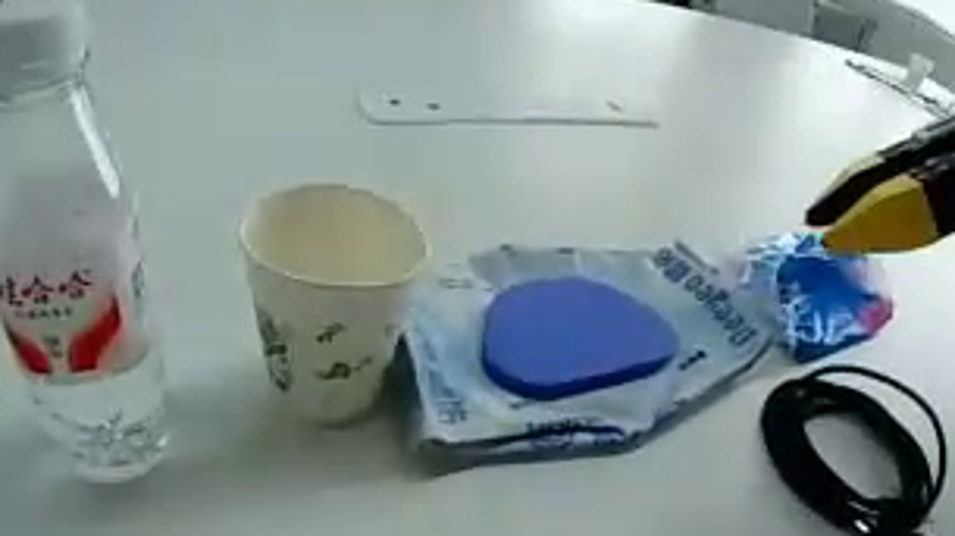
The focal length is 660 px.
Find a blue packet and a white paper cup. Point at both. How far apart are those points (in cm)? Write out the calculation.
Blue packet: pixel (825, 302), depth ≈ 42.6 cm
White paper cup: pixel (330, 252), depth ≈ 26.2 cm
Difference in the image plane ≈ 28.2 cm
Depth difference = 42.6 − 26.2 = 16.4 cm
Straight-line distance = √(difference in the image plane² + depth difference²) = √(28.2² + 16.4²) = 32.6 cm
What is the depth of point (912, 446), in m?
0.33
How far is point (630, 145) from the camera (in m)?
0.57
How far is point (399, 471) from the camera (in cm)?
25.8
